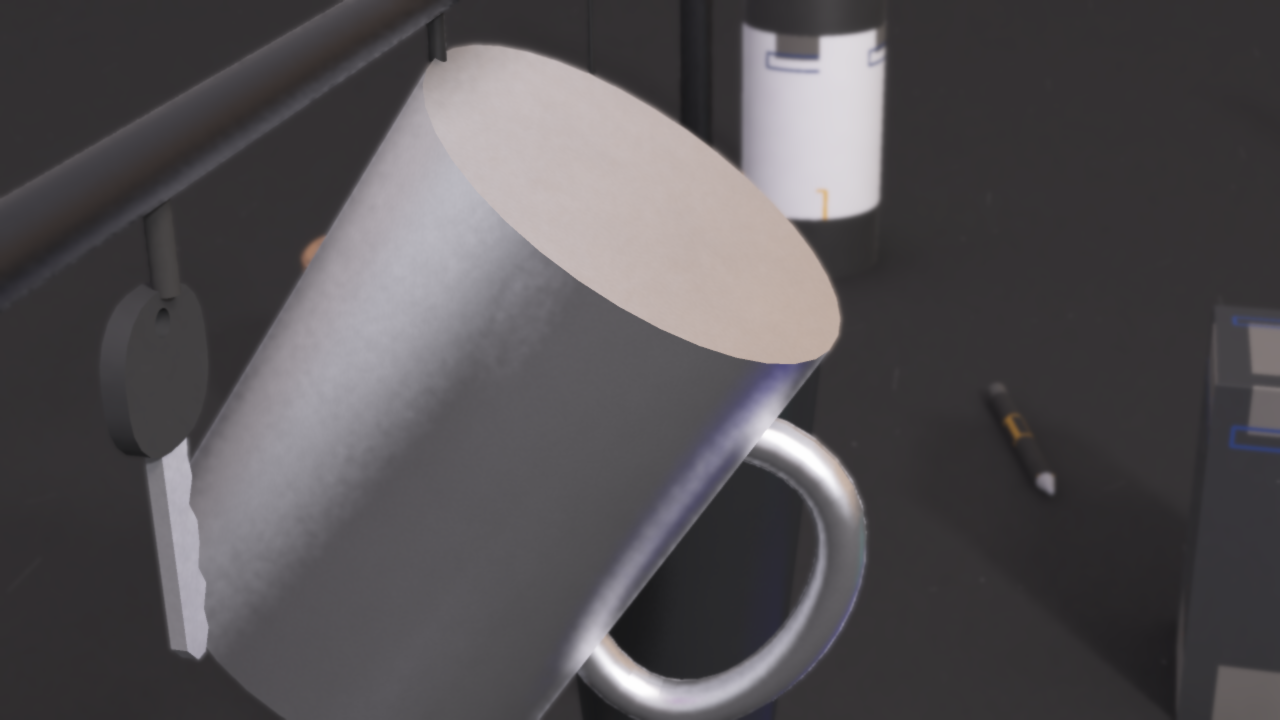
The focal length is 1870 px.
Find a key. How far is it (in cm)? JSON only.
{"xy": [156, 428], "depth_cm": 24.3}
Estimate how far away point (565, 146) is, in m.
0.34
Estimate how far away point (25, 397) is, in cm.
103.0
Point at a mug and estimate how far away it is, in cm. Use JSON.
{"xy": [516, 414], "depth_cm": 31.3}
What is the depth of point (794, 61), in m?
1.13
